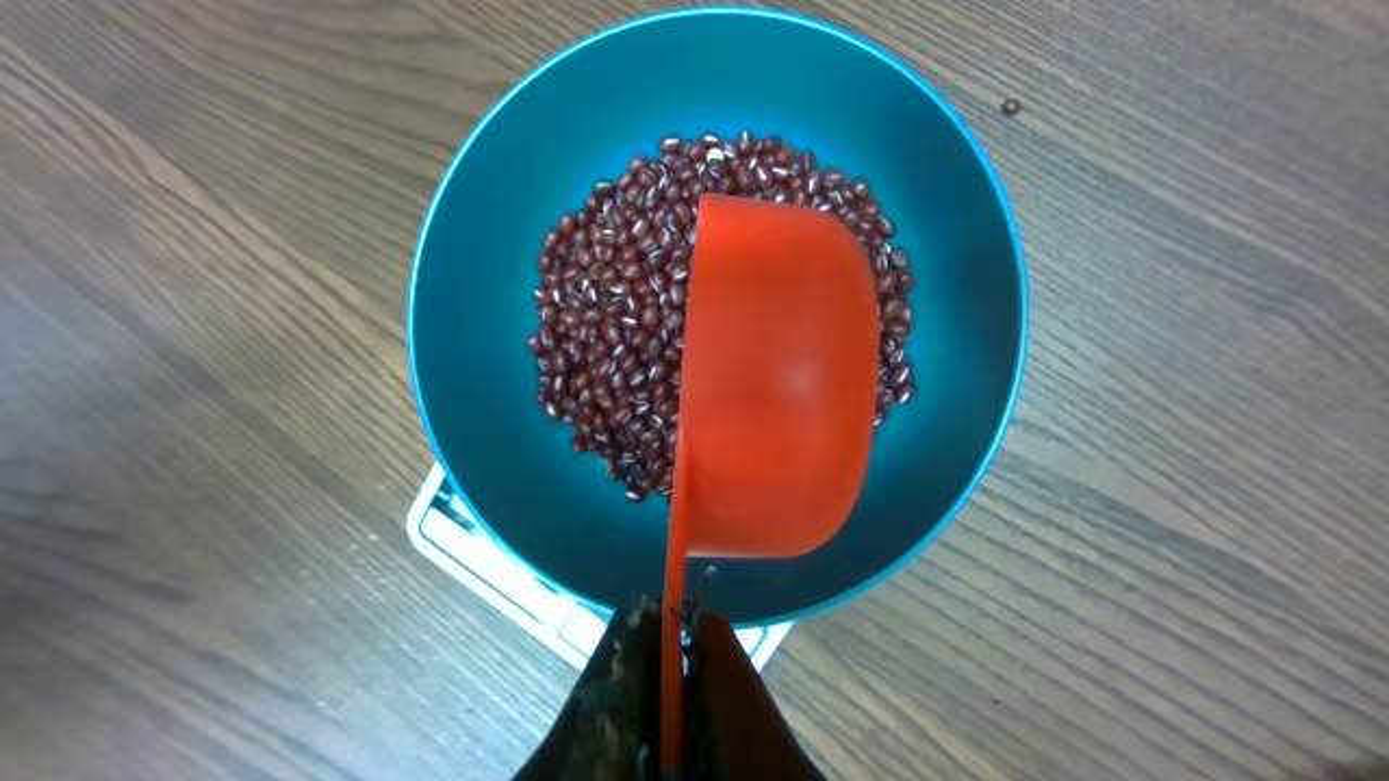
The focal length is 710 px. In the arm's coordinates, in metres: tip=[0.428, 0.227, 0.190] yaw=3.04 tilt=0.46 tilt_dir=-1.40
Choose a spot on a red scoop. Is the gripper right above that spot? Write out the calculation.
Red scoop: pixel (782, 391)
Where the gripper would land: (754, 482)
Error right in the image ≈ 0.013 m
Error up in the image ≈ 0.034 m
Image right, in the arm's axes = (cos(yaw), sin(yaw)) = (cos(3.04), sin(3.04)) = (-0.995, 0.101)
Image up, in the arm's axes = (-sin(yaw), cos(yaw)) = (-0.101, -0.995)
Move = error right * image right + error up * image up = 0.013 * (-0.995, 0.101) + 0.034 * (-0.101, -0.995) = (-0.016, -0.033) m
New position = tip + move = (0.428, 0.227) + (-0.016, -0.033) = (0.412, 0.194) m
Distance to move = sqrt((-0.016)^2 + (-0.033)^2) = 0.037 m
Lined up (within 0.02 m)? 0.037 >= 0.02, so no
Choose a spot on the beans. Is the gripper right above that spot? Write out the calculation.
Beans: pixel (597, 350)
Where the gripper would land: (754, 482)
Error right in the image ≈ -0.050 m
Error up in the image ≈ 0.050 m
Image right, in the arm's axes = (cos(yaw), sin(yaw)) = (cos(3.04), sin(3.04)) = (-0.995, 0.101)
Image up, in the arm's axes = (-sin(yaw), cos(yaw)) = (-0.101, -0.995)
Move = error right * image right + error up * image up = -0.050 * (-0.995, 0.101) + 0.050 * (-0.101, -0.995) = (0.045, -0.055) m
New position = tip + move = (0.428, 0.227) + (0.045, -0.055) = (0.473, 0.172) m
Distance to move = sqrt(0.045^2 + (-0.055)^2) = 0.071 m
Lined up (within 0.02 m)? 0.071 >= 0.02, so no
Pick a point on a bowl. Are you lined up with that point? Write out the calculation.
Bowl: pixel (467, 261)
Where the gripper would land: (754, 482)
Error right in the image ≈ -0.084 m
Error up in the image ≈ 0.076 m
Image right, in the arm's axes = (cos(yaw), sin(yaw)) = (cos(3.04), sin(3.04)) = (-0.995, 0.101)
Image up, in the arm's axes = (-sin(yaw), cos(yaw)) = (-0.101, -0.995)
Move = error right * image right + error up * image up = -0.084 * (-0.995, 0.101) + 0.076 * (-0.101, -0.995) = (0.076, -0.084) m
New position = tip + move = (0.428, 0.227) + (0.076, -0.084) = (0.504, 0.143) m
Distance to move = sqrt(0.076^2 + (-0.084)^2) = 0.113 m
Lined up (within 0.02 m)? 0.113 >= 0.02, so no
